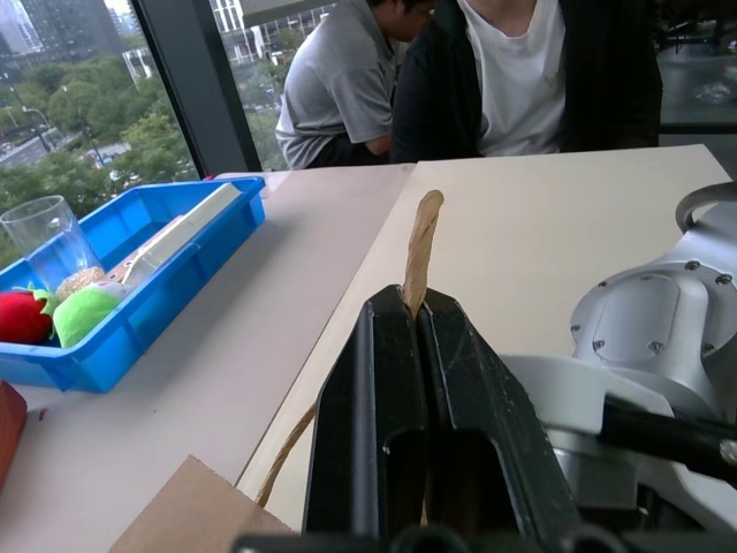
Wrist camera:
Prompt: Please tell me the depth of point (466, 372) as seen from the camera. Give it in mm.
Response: It's about 66 millimeters away.

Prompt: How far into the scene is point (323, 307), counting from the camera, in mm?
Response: About 457 millimeters.

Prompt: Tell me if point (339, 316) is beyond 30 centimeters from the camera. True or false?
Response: True

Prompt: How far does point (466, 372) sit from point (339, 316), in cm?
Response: I get 37.6 centimeters.

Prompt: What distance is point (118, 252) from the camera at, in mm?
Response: That's 639 millimeters.

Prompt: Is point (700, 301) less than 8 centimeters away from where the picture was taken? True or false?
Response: False

